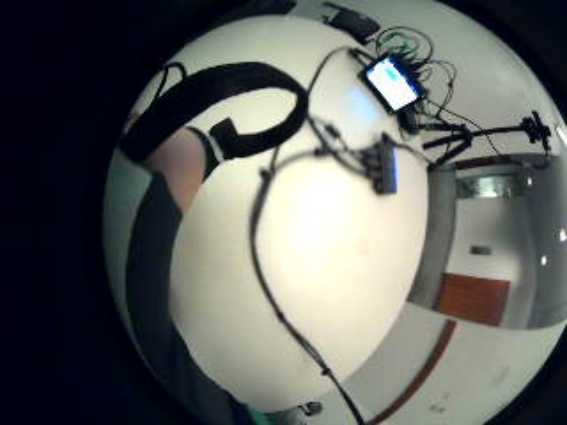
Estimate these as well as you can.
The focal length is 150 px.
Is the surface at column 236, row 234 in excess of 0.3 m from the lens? nope
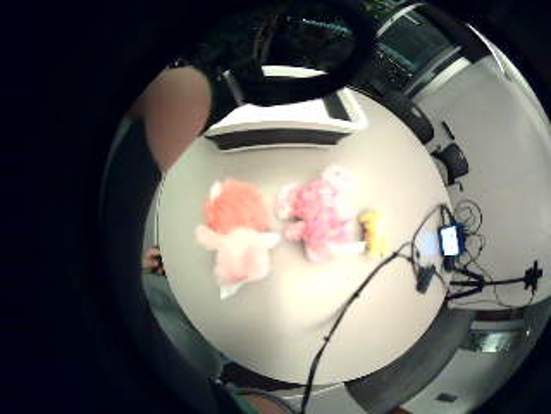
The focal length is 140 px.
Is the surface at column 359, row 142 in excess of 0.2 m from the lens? yep
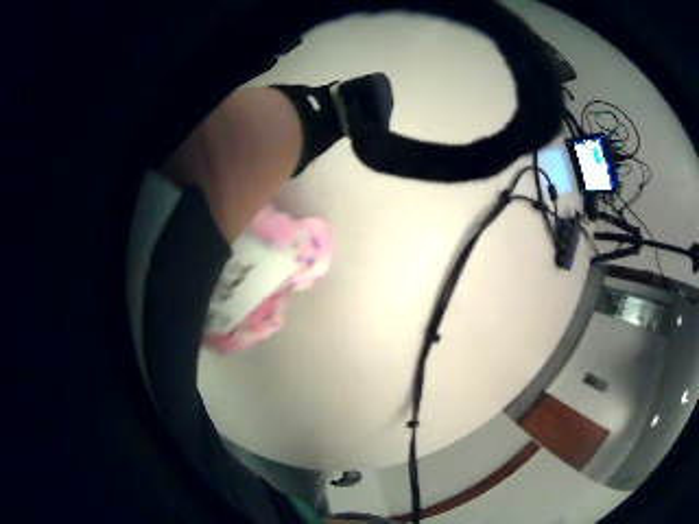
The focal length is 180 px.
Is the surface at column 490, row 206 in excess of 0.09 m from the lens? yep
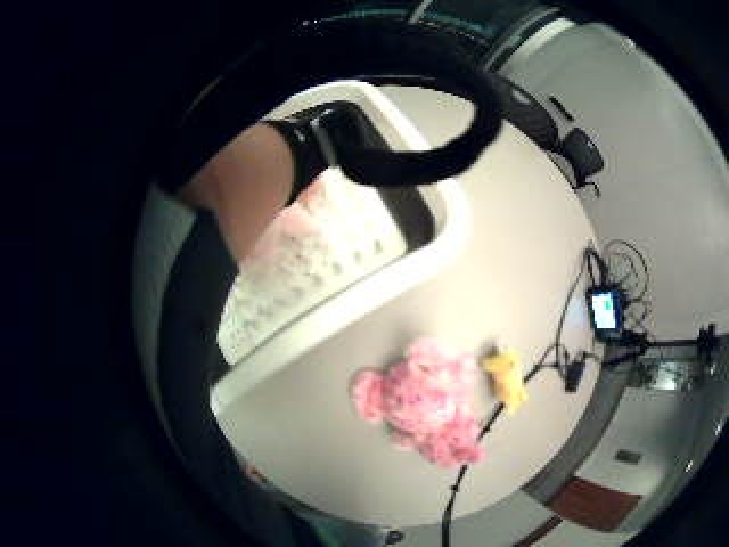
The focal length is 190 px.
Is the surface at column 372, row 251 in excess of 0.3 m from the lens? nope
